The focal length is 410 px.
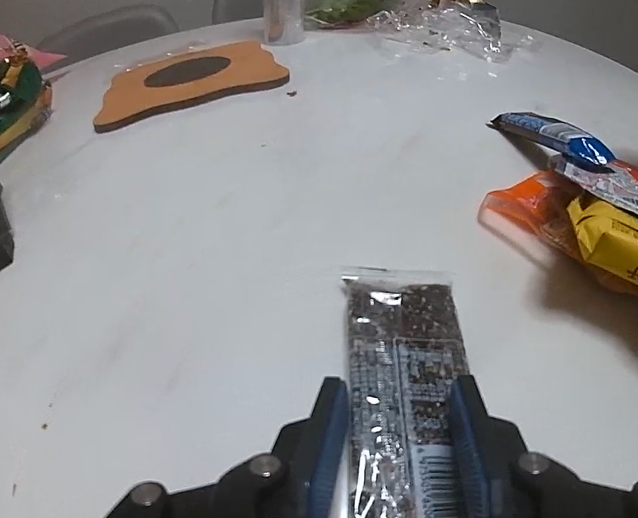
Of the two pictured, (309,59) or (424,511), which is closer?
(424,511)

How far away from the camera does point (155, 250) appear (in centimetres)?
18.8

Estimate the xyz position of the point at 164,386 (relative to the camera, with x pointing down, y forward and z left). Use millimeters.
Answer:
(44, 135, 57)

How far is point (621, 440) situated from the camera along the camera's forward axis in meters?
0.104

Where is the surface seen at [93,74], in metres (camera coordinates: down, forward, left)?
(-0.253, 0.463, 0.325)

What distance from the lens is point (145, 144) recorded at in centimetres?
27.2

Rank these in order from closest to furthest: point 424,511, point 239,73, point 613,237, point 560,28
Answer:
point 424,511
point 613,237
point 239,73
point 560,28

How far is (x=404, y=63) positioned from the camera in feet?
1.262

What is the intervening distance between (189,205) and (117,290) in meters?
0.063

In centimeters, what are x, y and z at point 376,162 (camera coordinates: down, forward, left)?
(-5.7, 23.5, -3.3)

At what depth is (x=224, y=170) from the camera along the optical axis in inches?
9.30

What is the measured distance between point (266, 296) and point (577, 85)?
44.2 centimetres

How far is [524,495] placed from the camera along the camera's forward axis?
0.063 m

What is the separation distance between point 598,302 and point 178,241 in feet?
0.651

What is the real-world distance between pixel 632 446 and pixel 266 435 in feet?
0.422

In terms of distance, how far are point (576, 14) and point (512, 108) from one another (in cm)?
131.5

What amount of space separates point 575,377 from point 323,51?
1.368 ft

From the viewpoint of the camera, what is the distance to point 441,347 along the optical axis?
0.135 meters

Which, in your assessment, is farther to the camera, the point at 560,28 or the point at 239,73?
the point at 560,28

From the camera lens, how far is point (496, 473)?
0.071 metres

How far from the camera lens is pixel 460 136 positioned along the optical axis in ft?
0.858

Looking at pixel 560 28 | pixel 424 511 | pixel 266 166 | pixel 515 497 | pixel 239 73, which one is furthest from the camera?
pixel 560 28

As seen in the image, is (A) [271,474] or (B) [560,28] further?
(B) [560,28]
